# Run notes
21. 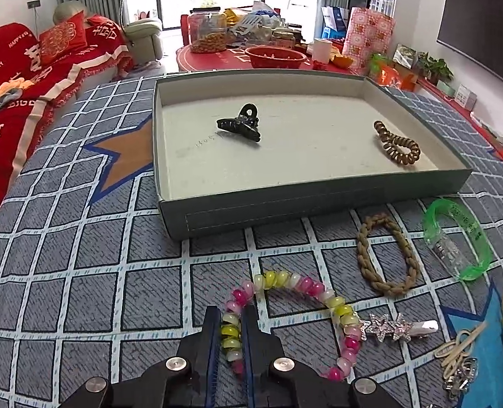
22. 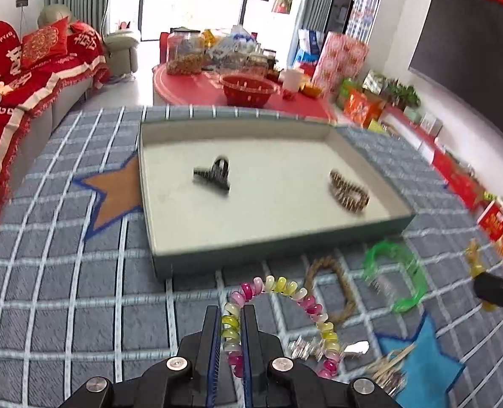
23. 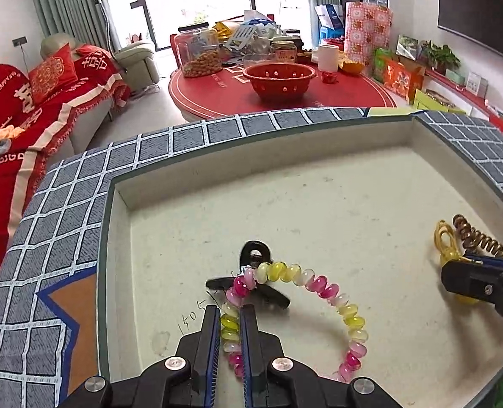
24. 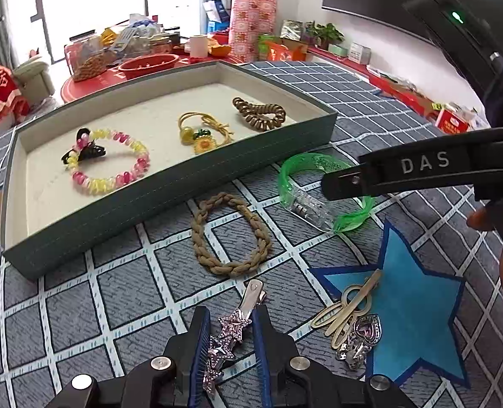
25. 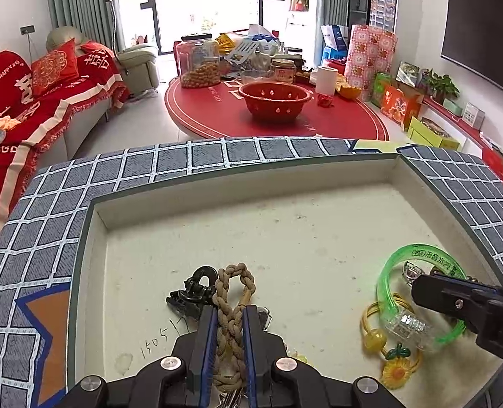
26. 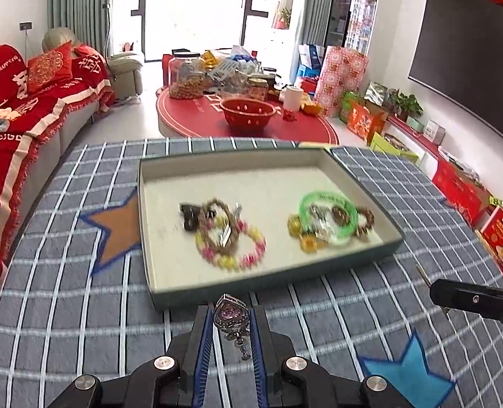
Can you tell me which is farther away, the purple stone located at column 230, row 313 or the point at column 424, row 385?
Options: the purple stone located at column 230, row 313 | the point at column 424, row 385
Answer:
the point at column 424, row 385
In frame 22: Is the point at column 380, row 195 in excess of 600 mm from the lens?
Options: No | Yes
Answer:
No
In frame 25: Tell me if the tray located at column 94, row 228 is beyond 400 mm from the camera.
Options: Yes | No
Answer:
No
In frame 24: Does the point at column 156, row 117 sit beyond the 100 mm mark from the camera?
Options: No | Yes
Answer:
Yes
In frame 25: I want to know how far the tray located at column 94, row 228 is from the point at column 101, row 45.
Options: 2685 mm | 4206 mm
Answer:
2685 mm
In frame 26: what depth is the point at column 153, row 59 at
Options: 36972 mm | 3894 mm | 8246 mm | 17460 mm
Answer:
3894 mm
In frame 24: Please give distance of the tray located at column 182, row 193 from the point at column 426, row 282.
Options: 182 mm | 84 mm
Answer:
182 mm
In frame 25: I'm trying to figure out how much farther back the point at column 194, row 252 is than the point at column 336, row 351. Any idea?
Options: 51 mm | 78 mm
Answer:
51 mm
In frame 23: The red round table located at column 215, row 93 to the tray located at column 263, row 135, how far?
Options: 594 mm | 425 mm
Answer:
594 mm
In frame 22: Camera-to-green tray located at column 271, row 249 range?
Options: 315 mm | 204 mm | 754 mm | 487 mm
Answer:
204 mm
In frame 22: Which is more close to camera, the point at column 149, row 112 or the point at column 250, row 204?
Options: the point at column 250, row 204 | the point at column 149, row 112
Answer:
the point at column 250, row 204
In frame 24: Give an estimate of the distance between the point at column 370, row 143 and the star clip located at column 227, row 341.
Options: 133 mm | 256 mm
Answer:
256 mm
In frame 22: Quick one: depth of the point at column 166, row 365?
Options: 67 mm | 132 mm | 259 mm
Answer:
67 mm
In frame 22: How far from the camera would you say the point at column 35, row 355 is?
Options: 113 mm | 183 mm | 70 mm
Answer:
113 mm
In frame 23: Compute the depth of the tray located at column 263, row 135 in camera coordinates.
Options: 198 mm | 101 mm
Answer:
198 mm
